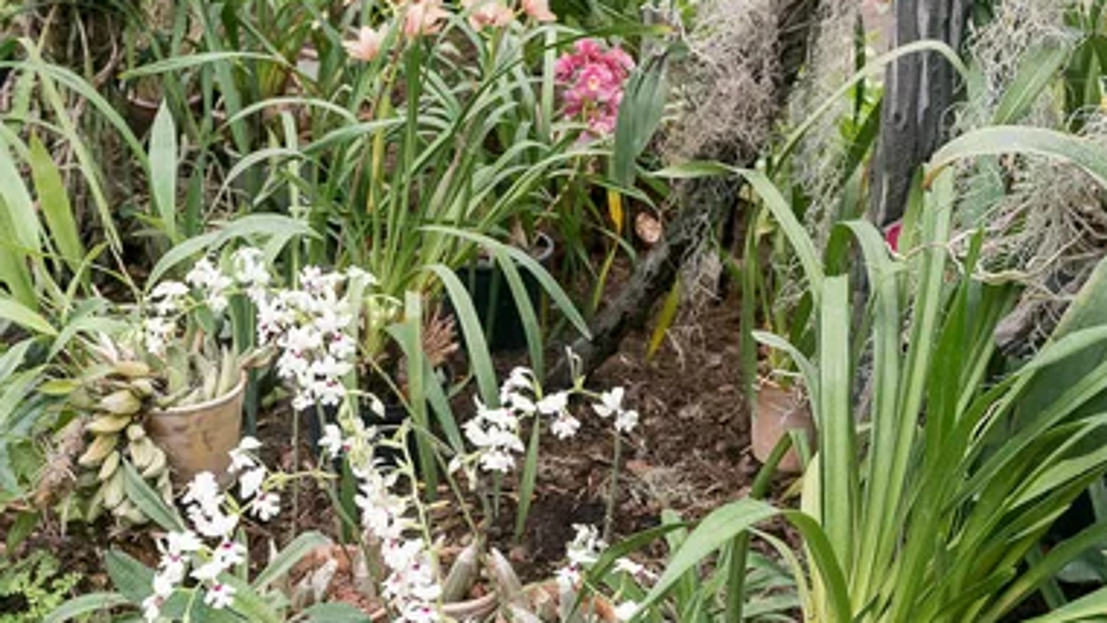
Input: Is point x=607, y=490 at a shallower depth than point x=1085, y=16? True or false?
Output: false
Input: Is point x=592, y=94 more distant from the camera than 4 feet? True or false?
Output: true
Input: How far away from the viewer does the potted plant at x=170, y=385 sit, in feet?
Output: 8.1 feet
